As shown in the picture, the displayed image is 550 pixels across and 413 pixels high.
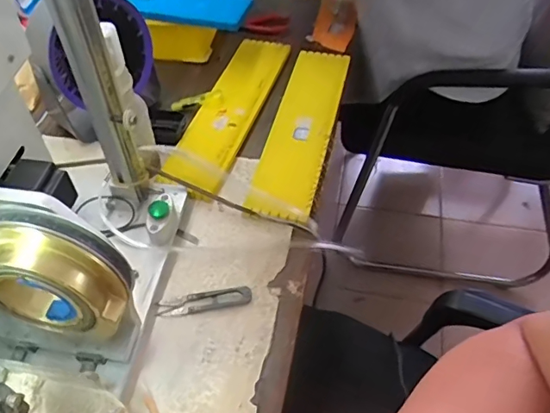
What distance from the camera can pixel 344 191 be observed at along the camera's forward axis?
1.48 metres

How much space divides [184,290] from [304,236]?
153mm

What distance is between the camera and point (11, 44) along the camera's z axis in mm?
452

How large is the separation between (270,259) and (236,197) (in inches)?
4.73

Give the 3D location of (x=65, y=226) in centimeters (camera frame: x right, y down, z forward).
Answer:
(-14.6, 1.4, 33.1)

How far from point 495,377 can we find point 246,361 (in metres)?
0.23

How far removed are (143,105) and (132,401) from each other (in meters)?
0.34

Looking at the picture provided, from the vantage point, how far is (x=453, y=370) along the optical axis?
0.35 metres

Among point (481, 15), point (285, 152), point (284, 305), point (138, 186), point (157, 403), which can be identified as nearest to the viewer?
point (157, 403)

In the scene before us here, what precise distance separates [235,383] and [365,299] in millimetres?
859

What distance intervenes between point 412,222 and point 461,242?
15.5 cm

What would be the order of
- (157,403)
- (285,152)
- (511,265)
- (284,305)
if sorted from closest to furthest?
(157,403), (284,305), (285,152), (511,265)

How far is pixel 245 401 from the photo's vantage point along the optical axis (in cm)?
44.5

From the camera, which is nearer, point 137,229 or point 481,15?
point 137,229

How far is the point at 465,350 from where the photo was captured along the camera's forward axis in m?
0.38

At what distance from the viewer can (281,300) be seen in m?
0.52

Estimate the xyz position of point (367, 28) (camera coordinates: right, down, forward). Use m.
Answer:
(0.144, -0.278, 0.810)

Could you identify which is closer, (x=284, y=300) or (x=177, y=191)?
(x=284, y=300)

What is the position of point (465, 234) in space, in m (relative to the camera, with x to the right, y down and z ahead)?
(0.551, 0.088, 1.446)

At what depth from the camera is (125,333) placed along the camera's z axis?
0.45m

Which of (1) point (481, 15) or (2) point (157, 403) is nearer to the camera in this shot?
(2) point (157, 403)

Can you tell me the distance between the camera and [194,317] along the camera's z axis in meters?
0.51

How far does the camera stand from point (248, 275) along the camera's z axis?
544 millimetres
